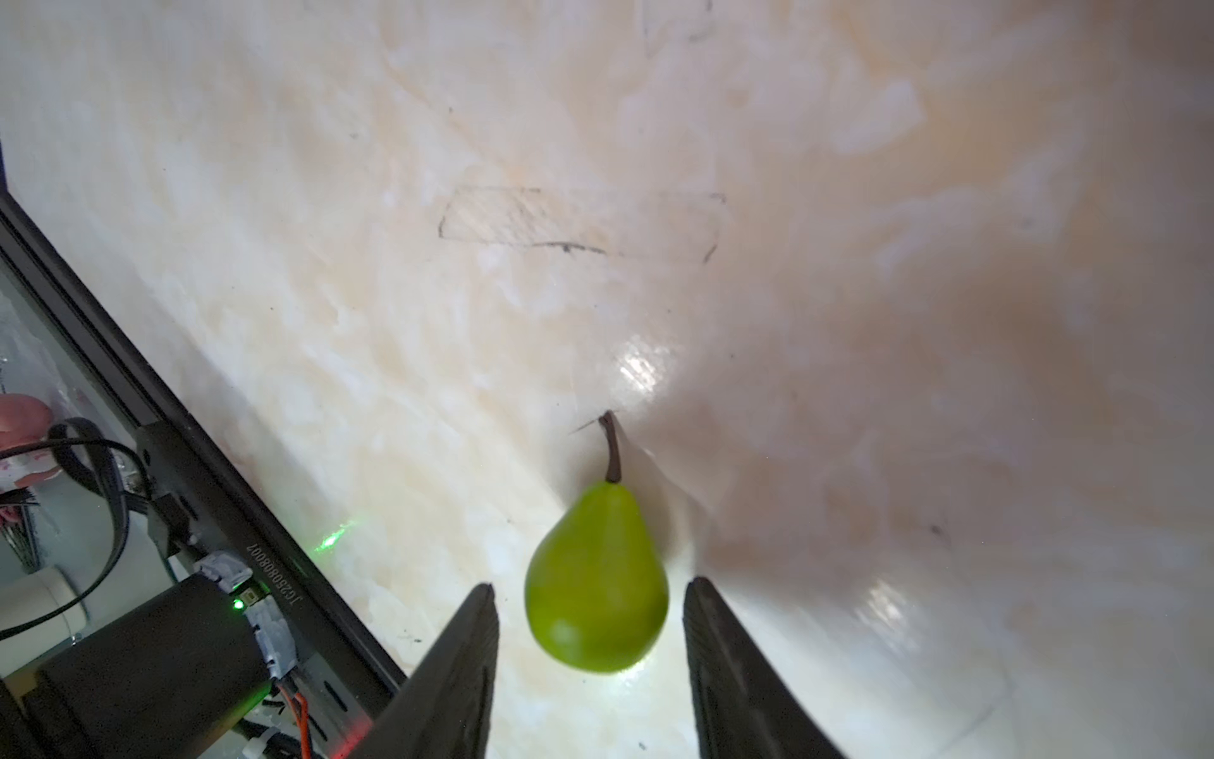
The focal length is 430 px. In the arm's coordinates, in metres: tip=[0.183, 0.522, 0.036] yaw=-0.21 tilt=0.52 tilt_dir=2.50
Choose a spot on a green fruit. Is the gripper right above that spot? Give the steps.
Green fruit: pixel (596, 575)
Where the gripper would land: (586, 603)
Gap right in the picture ≈ 0.005 m
Gap up in the picture ≈ 0.011 m
Picture right, in the arm's axes = (cos(yaw), sin(yaw)) = (cos(-0.21), sin(-0.21)) = (0.978, -0.208)
Picture up, in the arm's axes = (-sin(yaw), cos(yaw)) = (0.208, 0.978)
Move = gap right · picture right + gap up · picture up = 0.005 · (0.978, -0.208) + 0.011 · (0.208, 0.978) = (0.007, 0.010) m
Goal = tip + move = (0.183, 0.522) + (0.007, 0.010) = (0.190, 0.532) m
Length of the move = √(0.007² + 0.010²) = 0.012 m
Lined up (within 0.02 m)? 0.012 < 0.02, so yes
